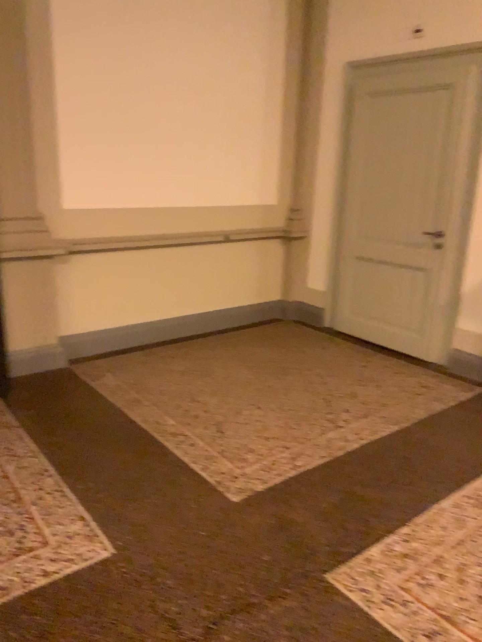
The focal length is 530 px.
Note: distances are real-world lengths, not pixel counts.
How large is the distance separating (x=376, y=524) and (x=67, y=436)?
5.39 ft

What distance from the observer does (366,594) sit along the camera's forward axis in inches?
74.0

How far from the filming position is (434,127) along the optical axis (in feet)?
12.5

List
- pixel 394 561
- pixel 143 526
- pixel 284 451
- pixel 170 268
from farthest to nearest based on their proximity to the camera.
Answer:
pixel 170 268, pixel 284 451, pixel 143 526, pixel 394 561

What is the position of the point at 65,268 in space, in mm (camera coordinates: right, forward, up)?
(-1285, 3932, 336)

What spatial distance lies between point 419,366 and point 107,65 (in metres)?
3.18

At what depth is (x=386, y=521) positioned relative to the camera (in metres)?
2.28

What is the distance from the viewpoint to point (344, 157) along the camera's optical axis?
448 centimetres

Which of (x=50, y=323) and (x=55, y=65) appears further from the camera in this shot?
(x=50, y=323)

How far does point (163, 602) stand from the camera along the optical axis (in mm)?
1806

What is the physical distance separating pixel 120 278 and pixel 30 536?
247 cm

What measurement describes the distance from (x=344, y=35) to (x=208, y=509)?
12.8ft

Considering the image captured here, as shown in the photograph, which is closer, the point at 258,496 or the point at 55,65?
the point at 258,496

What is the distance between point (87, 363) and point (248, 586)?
96.8 inches

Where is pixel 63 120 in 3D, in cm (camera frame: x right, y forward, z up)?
(-122, 368, 133)

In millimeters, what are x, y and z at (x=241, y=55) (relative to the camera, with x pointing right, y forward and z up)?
(8, 4480, 2170)

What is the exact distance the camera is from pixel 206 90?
435 centimetres

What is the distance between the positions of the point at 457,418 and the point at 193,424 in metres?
1.59

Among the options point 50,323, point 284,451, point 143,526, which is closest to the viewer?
point 143,526

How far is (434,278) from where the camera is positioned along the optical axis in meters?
4.00

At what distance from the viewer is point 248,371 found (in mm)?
3900

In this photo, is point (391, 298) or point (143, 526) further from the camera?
point (391, 298)

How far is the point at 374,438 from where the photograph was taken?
297 centimetres
